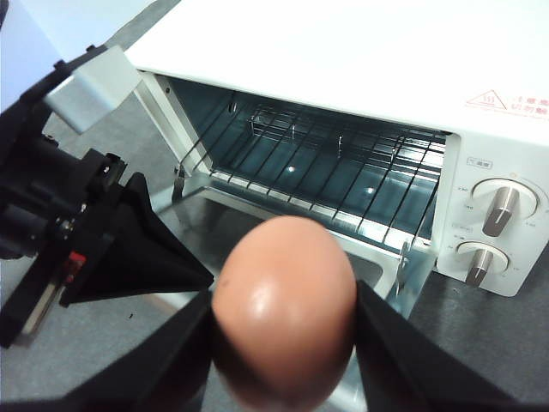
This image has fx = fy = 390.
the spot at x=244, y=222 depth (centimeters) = 46.1
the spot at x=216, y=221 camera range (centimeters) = 47.0
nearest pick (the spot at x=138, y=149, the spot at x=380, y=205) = spot at x=380, y=205
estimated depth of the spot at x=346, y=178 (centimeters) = 44.4
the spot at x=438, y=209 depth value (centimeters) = 28.5
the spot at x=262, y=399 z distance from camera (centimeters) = 9.6
